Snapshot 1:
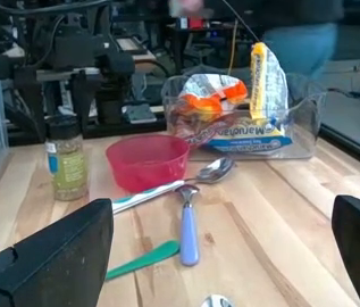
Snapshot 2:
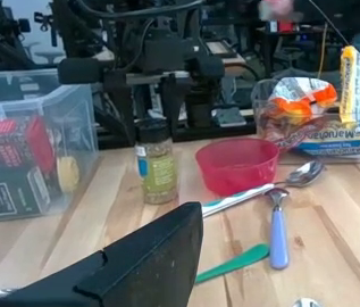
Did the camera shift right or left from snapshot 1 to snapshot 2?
left
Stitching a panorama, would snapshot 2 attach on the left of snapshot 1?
yes
